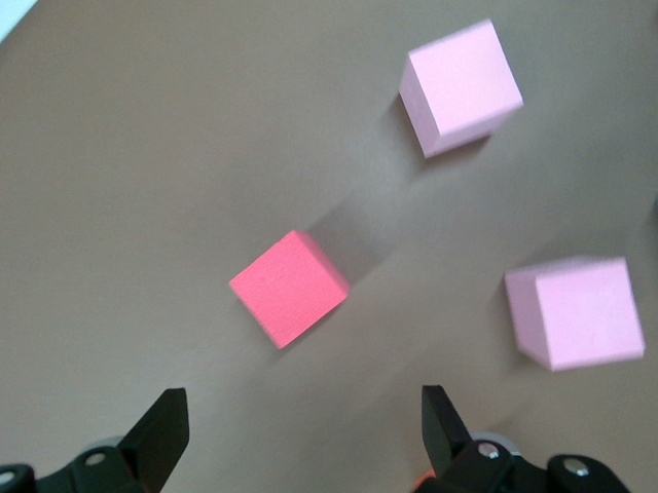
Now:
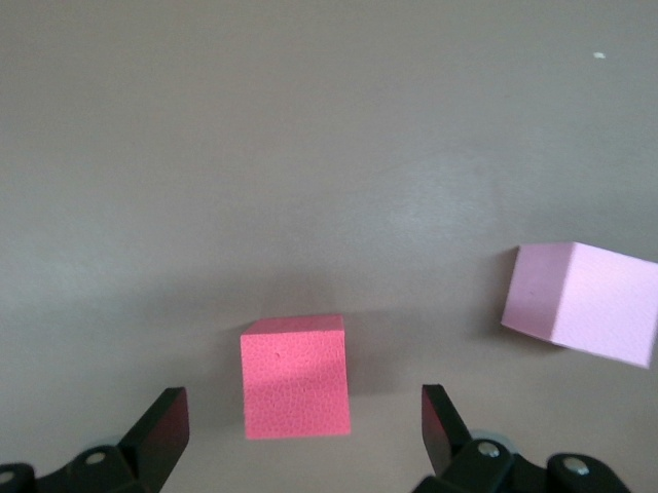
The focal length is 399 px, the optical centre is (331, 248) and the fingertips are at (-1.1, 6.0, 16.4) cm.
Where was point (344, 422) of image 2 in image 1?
[337, 294]
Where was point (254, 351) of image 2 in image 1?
[245, 285]
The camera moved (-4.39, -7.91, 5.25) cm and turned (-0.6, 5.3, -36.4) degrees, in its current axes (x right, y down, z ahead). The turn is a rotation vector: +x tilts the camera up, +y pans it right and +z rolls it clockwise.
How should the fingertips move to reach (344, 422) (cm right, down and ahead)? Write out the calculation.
In image 1: (337, 294)
Lens distortion: small
Corrected for the turn = (337, 294) rotated by (0.6, -5.3, 36.4) degrees = (275, 273)
Parallax in y = 273 - 422 = -149 px
Pixels from centre = 273 - 248 = 25 px
Depth = (focal length · move down - pixels from centre · move ahead) / parallax = (399 · (-7.91) - 25 · 5.25) / (-149) = (-3156.09 - 131.25) / (-149) = -3287.34 / (-149) = 22.1 cm
Right of the camera = (x - centre x) · depth / focal length = (344 - 331) · 22.1 / 399 = 0.7 cm
Down from the camera = (y - centre y) · depth / focal length = (422 - 248) · 22.1 / 399 = 9.6 cm
Offset = (right, down, depth) - fingertips = (0.7, 9.6, 22.1) - (-1.1, 6.0, 16.4) = (1.8, 3.6, 5.7) cm
Between the fingers? no
